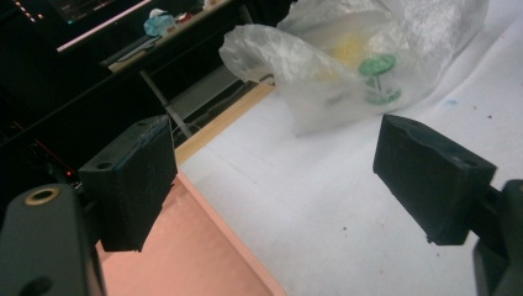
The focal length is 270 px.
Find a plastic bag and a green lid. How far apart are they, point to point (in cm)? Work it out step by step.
Plastic bag: at (354, 56), depth ≈ 32.5 cm
Green lid: at (376, 64), depth ≈ 29.0 cm
Difference across the image ≈ 2.5 cm
Depth difference = 32.5 − 29.0 = 3.5 cm
Total distance = √(difference across the image² + depth difference²) = √(2.5² + 3.5²) = 4.3 cm
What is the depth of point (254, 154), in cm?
35.7
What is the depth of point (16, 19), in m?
1.213
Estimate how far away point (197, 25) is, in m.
1.061
